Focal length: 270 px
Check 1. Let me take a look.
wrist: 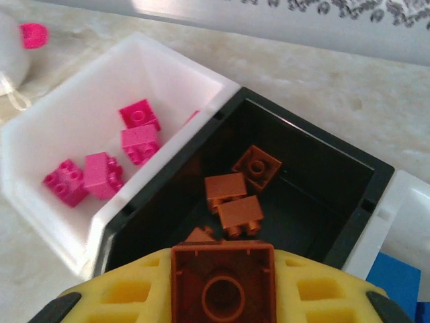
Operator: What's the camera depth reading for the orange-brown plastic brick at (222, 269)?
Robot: 7.5 centimetres
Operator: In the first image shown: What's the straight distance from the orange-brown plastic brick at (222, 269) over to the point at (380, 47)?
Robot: 36.3 centimetres
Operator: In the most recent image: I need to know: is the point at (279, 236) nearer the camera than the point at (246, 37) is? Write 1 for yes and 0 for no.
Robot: 1
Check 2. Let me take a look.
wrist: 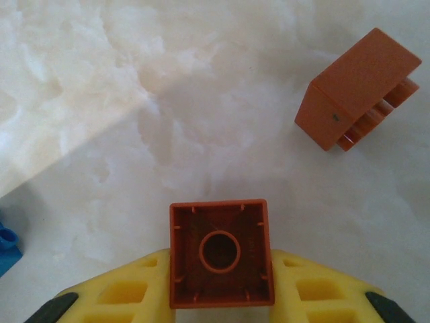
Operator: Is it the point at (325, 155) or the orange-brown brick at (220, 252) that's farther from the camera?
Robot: the point at (325, 155)
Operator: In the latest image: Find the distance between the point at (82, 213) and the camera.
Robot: 11.6 centimetres
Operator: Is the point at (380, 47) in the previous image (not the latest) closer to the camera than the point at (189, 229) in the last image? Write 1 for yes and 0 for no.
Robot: 0
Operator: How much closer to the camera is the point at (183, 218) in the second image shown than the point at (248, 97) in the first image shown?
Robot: 10.9 centimetres
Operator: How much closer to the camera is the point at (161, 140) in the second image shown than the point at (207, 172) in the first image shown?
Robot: 8.9 centimetres
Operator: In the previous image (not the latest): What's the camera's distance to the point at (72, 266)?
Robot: 19.0 centimetres
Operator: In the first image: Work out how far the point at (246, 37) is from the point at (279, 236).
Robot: 26.3 centimetres
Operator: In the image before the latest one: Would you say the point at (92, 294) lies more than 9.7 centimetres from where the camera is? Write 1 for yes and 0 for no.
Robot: 0
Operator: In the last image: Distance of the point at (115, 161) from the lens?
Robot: 12.1 centimetres
